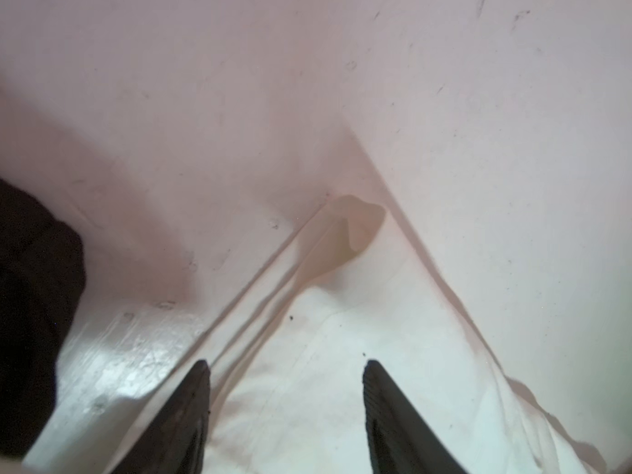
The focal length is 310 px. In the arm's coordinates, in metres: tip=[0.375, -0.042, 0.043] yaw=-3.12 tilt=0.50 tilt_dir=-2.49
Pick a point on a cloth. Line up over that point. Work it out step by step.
Cloth: at (300, 364)
Going straight down, the gripper lands at: (251, 328)
Gap right in the image ≈ 0.023 m
Gap up in the image ≈ -0.021 m
Image right, in the arm's axes = (cos(yaw), sin(yaw)) = (cos(-3.12), sin(-3.12)) = (-1.000, -0.022)
Image up, in the arm's axes = (-sin(yaw), cos(yaw)) = (0.022, -1.000)
Move = gap right × image right + gap up × image up = 0.023 × (-1.000, -0.022) + (-0.021) × (0.022, -1.000) = (-0.023, 0.020) m
Goal = tip + move = (0.375, -0.042) + (-0.023, 0.020) = (0.352, -0.022) m
Distance to move = √((-0.023)² + 0.020²) = 0.030 m
Lined up before moving (within 0.02 m)? 0.030 ≥ 0.02, so no
